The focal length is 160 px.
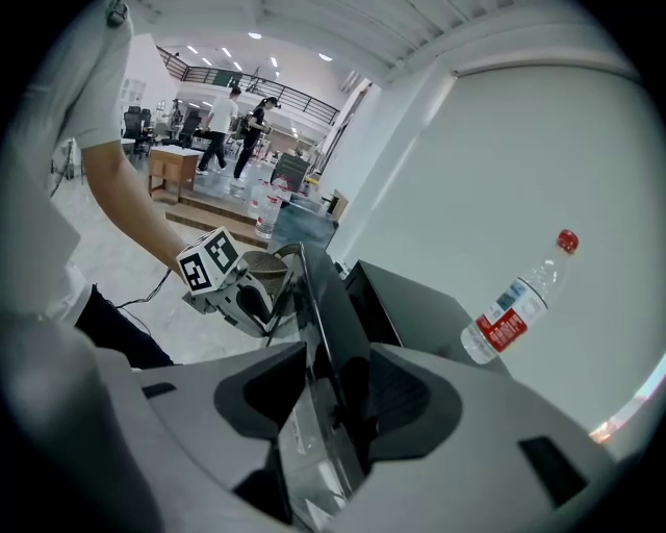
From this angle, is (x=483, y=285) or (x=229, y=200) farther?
(x=229, y=200)

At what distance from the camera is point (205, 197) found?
176.8cm

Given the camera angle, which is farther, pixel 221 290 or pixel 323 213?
pixel 323 213

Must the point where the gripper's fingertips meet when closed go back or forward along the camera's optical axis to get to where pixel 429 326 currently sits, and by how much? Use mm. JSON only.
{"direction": "forward", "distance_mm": 80}

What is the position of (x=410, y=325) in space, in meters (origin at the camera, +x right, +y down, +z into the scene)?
(0.084, 0.068, 0.166)

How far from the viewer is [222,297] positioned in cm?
21.6

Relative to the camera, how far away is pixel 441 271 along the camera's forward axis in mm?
680

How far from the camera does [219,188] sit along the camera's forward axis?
2085mm

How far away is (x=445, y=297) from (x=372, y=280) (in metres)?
0.273

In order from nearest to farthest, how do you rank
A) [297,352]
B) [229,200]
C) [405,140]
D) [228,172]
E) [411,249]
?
[297,352]
[411,249]
[405,140]
[229,200]
[228,172]

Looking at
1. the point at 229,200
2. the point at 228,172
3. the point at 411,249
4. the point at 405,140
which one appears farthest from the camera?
the point at 228,172

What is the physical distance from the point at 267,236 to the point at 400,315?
2.031m

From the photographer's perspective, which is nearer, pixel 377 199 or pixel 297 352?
pixel 297 352

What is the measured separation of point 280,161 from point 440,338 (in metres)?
2.765

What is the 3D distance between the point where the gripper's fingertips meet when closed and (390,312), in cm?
9.0

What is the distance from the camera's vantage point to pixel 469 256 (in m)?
0.567

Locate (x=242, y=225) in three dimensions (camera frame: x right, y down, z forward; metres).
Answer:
(-1.270, -0.559, 1.891)

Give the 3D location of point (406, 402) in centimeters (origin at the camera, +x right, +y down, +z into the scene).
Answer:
(3.6, 7.1, 6.4)

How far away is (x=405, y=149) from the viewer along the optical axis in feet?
3.412

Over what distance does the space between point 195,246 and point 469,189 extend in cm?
102.5

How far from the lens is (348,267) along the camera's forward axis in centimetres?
148.5

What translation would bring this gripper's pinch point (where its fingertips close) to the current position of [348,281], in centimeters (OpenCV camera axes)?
(2.4, -2.9, 14.3)

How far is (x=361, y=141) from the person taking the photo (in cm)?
154.2

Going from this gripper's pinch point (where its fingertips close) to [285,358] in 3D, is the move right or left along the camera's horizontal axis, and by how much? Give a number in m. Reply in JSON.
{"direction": "left", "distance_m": 0.024}

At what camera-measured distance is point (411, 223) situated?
0.923 meters

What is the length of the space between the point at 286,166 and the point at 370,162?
5.309 feet

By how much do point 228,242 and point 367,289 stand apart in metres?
0.225
